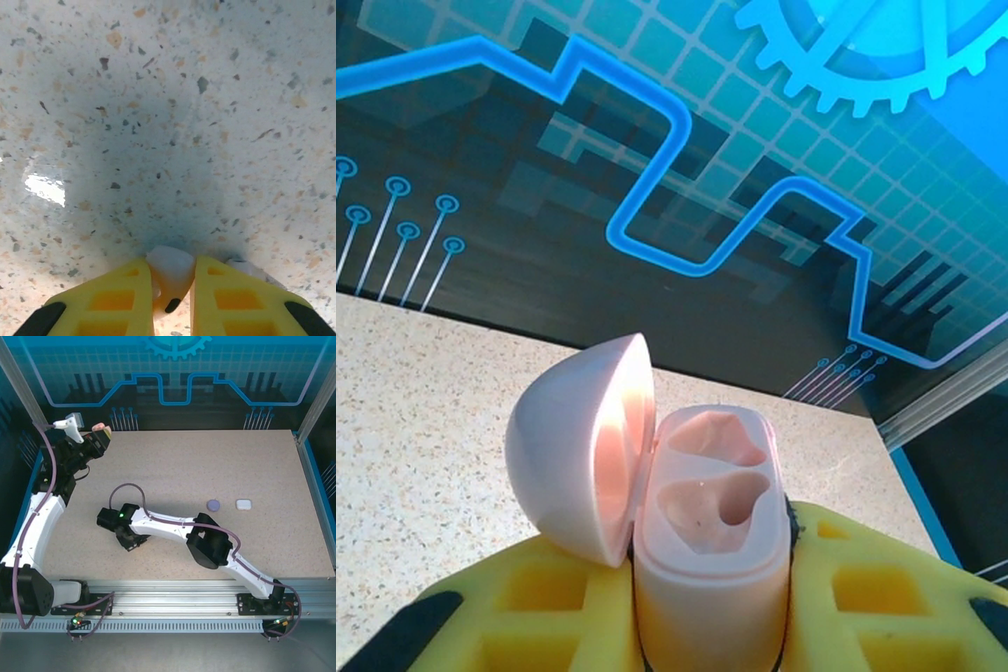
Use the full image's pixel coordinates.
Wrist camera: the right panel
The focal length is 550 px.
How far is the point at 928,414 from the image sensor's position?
892 mm

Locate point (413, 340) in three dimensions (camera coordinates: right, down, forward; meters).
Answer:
(-0.233, 0.004, 0.506)

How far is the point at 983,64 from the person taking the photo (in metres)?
0.45

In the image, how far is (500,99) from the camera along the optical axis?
0.40 m

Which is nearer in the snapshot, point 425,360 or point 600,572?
point 600,572

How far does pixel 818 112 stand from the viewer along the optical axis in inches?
18.06

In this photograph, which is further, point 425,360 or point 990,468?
point 990,468

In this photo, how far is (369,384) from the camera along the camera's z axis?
1.495ft

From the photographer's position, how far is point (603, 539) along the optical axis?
0.215 ft

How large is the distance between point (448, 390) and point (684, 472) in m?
0.47

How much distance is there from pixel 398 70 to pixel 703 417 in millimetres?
393

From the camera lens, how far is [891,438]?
0.93 meters

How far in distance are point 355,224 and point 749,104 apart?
0.33m

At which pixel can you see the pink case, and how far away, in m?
[709, 525], 0.071 m

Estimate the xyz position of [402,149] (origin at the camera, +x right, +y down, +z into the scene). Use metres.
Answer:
(-0.200, -0.139, 0.414)

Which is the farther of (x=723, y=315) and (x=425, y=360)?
(x=723, y=315)

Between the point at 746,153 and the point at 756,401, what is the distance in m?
0.38

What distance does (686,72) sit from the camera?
41.2cm
